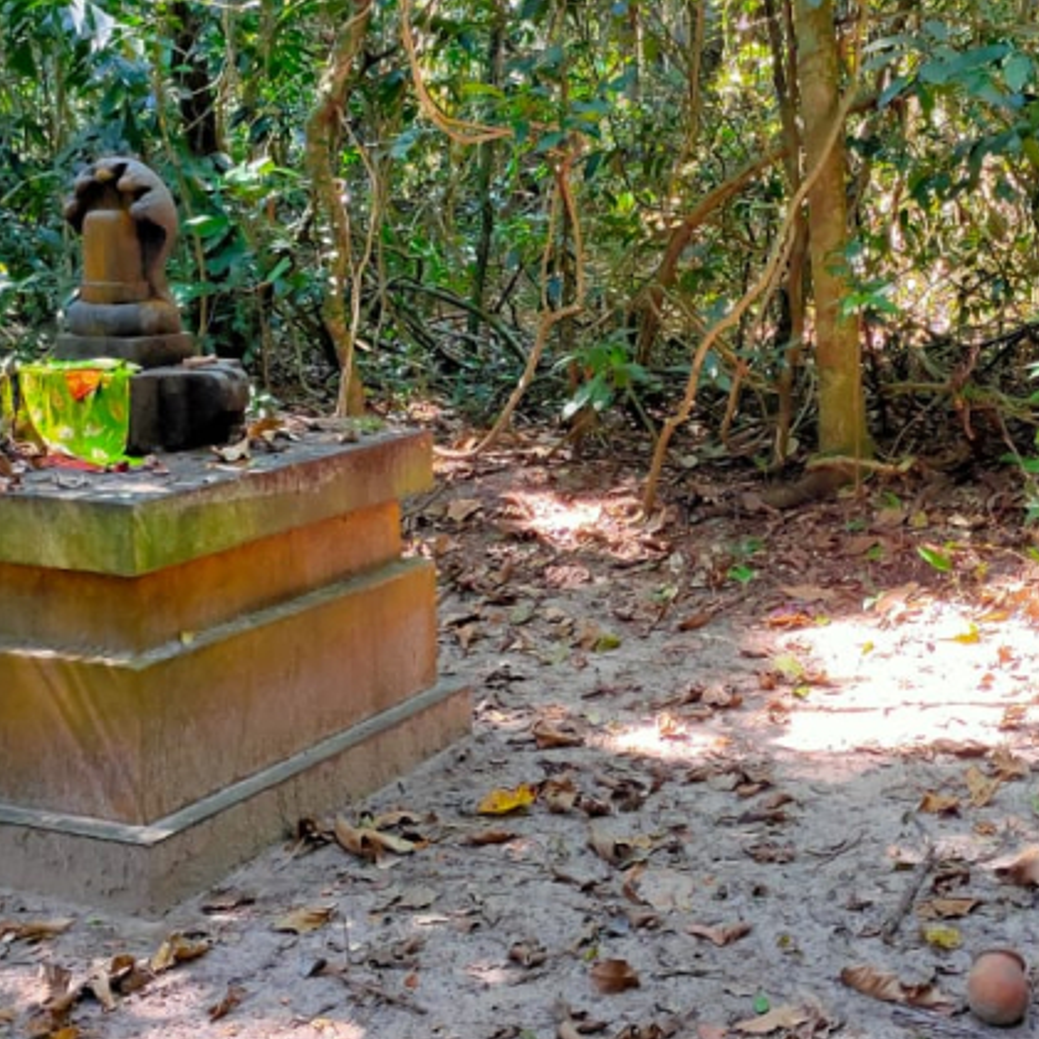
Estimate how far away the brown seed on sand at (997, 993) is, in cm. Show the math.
Edges: (997, 949), (997, 1028)
Real size ≈ 14.6 cm
Size in the image = 1028 - 949 = 79 px
Focal length ≈ 1680 px
Depth = focal length · real size / size in the image = 1680 · 14.6 / 79 = 310.5 cm
